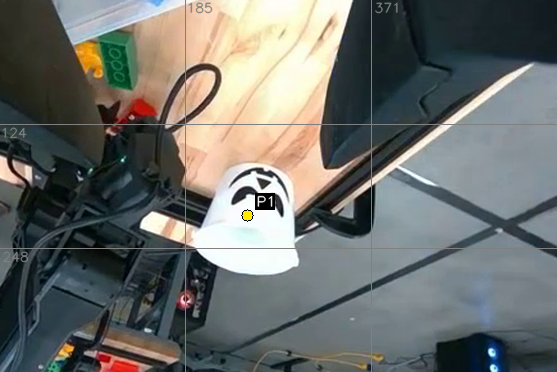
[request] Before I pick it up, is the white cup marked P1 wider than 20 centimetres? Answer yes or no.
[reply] No.
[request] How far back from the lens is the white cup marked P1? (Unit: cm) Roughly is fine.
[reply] About 55 centimetres.
